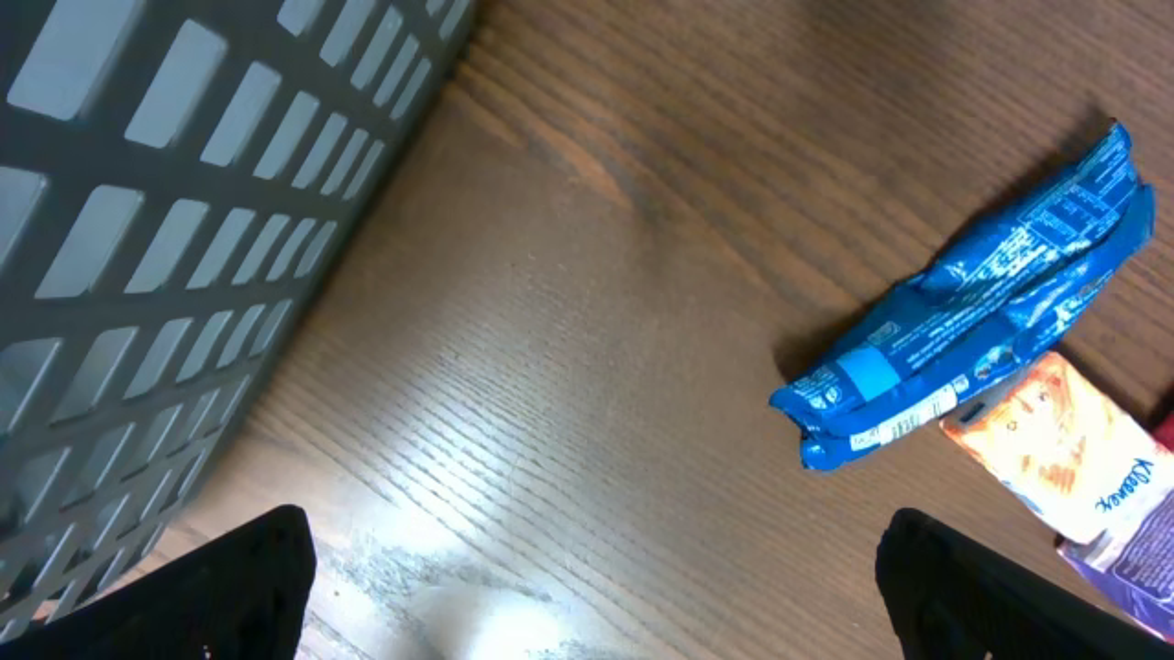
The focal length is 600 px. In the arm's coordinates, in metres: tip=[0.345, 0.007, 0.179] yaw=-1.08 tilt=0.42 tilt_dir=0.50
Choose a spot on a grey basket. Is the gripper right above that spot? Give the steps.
Grey basket: pixel (210, 116)
Spot straight below the gripper: (589, 385)
Gap right in the picture ≈ -0.086 m
Gap up in the picture ≈ 0.080 m
Picture right, in the arm's axes = (cos(yaw), sin(yaw)) = (cos(-1.08), sin(-1.08)) = (0.471, -0.882)
Picture up, in the arm's axes = (-sin(yaw), cos(yaw)) = (0.882, 0.471)
Move = gap right × picture right + gap up × picture up = -0.086 × (0.471, -0.882) + 0.080 × (0.882, 0.471) = (0.030, 0.114) m
New position = tip + move = (0.345, 0.007) + (0.030, 0.114) = (0.375, 0.121) m
Distance to move = √(0.030² + 0.114²) = 0.118 m
Lined up (within 0.02 m)? 0.118 ≥ 0.02, so no
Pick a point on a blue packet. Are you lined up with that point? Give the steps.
Blue packet: pixel (980, 312)
Spot straight below the gripper: (589, 385)
Gap right in the picture ≈ 0.168 m
Gap up in the picture ≈ 0.037 m
Picture right, in the arm's axes = (cos(yaw), sin(yaw)) = (cos(-1.08), sin(-1.08)) = (0.471, -0.882)
Picture up, in the arm's axes = (-sin(yaw), cos(yaw)) = (0.882, 0.471)
Move = gap right × picture right + gap up × picture up = 0.168 × (0.471, -0.882) + 0.037 × (0.882, 0.471) = (0.112, -0.131) m
New position = tip + move = (0.345, 0.007) + (0.112, -0.131) = (0.457, -0.124) m
Distance to move = √(0.112² + (-0.131)²) = 0.172 m
Lined up (within 0.02 m)? 0.172 ≥ 0.02, so no
